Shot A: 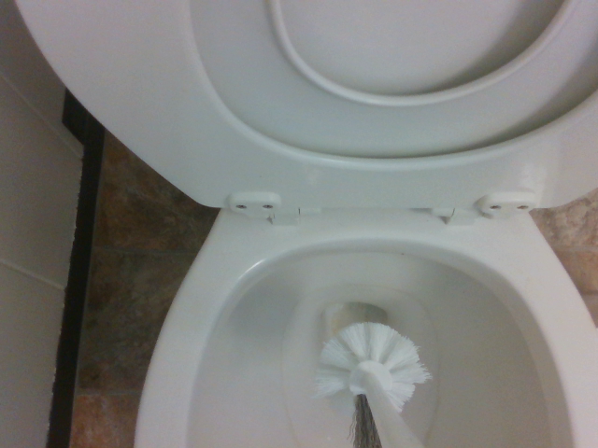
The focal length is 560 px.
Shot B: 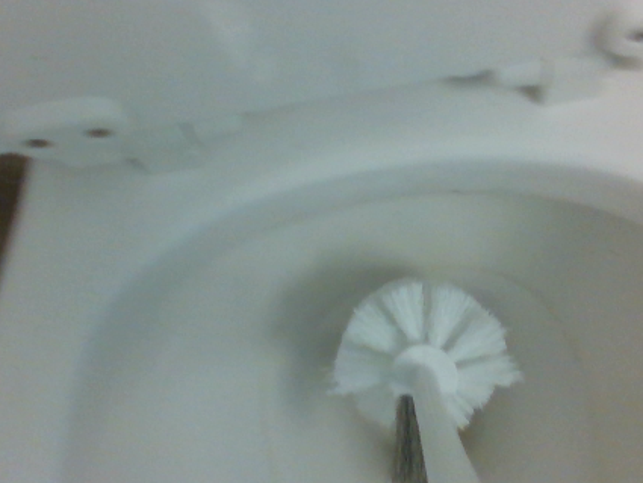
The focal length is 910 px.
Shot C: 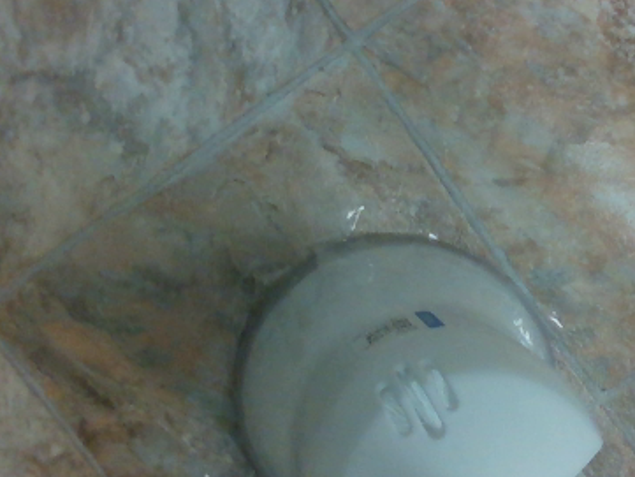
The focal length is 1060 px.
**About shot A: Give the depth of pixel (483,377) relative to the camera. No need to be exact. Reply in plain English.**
Its depth is about 21 inches.

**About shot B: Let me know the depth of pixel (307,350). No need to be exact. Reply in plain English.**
Estimated at 18 inches.

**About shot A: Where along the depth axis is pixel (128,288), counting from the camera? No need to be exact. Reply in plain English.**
Close to 31 inches.

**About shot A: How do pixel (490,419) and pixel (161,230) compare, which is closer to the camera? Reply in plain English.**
Pixel (490,419) is closest.

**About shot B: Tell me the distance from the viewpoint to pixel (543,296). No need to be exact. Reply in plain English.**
That's 18 inches.

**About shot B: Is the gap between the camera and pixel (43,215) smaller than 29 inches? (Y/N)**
Y

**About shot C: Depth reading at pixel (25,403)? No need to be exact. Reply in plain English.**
Somewhere near 18 inches.

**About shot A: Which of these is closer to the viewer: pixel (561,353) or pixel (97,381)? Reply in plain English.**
It looks like pixel (561,353) is nearer.

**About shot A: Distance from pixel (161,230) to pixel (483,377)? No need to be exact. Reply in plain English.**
That's roughly 19 inches.

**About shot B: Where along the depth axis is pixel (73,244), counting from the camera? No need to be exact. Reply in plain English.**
Its depth is about 12 inches.

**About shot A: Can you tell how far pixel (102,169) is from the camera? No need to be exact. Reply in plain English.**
I'd say 32 inches.

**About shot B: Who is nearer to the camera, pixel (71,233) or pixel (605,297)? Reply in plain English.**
The closer one is pixel (71,233).

